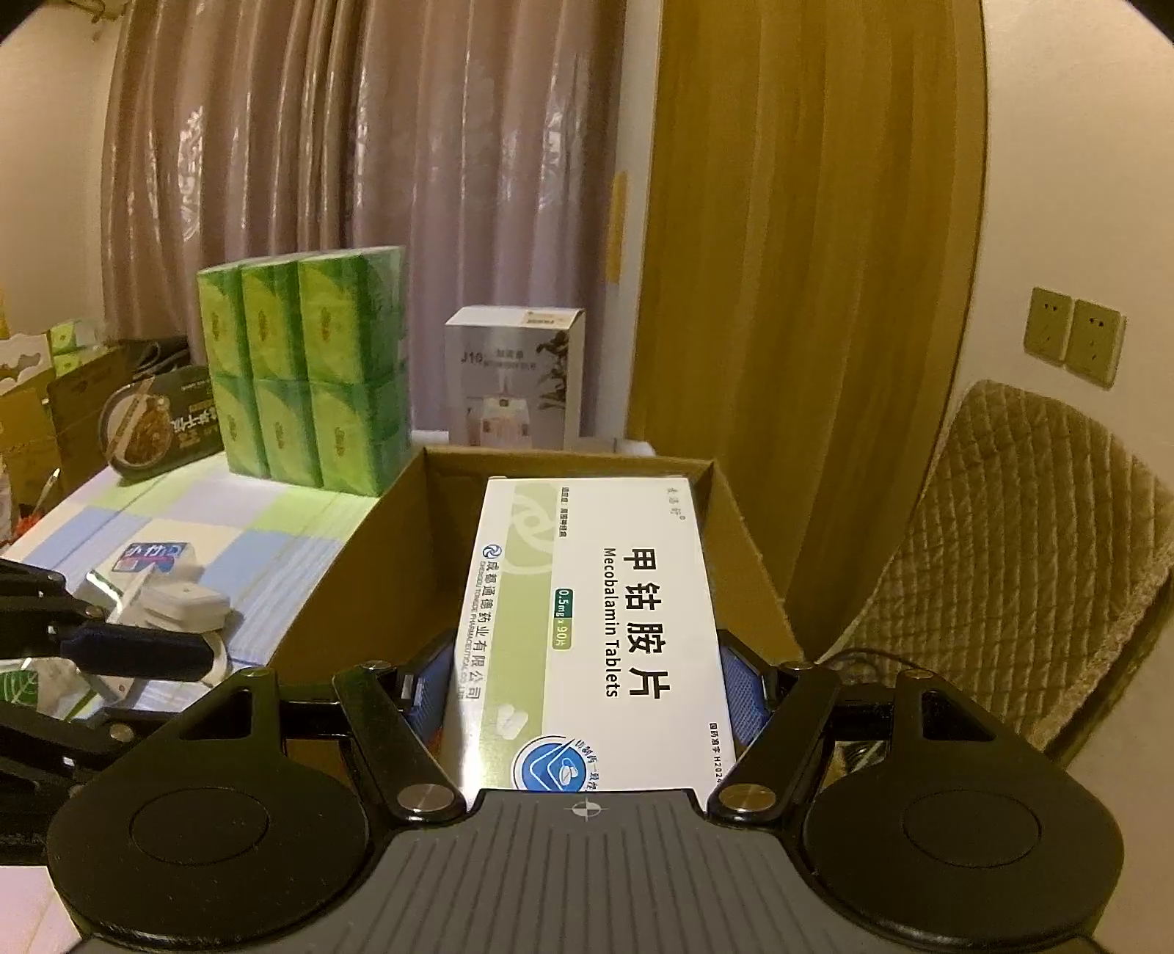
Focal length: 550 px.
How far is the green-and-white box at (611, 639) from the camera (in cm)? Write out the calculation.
True size ~ 6.2 cm
Endpoints: (457, 638), (716, 641)
Size in pixels = sqrt((716 - 457)**2 + (641 - 638)**2) = 259 px
Distance from the camera = focal length * true size / size in pixels = 550 * 6.2 / 259 = 13.2 cm
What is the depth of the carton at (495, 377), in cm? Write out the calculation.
True size ~ 14.5 cm
Endpoints: (446, 376), (582, 380)
Size in pixels = sqrt((582 - 446)**2 + (380 - 376)**2) = 136 px
Distance from the camera = focal length * true size / size in pixels = 550 * 14.5 / 136 = 58.6 cm
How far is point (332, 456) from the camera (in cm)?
55.4
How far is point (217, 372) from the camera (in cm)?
53.2
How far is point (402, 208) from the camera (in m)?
1.32
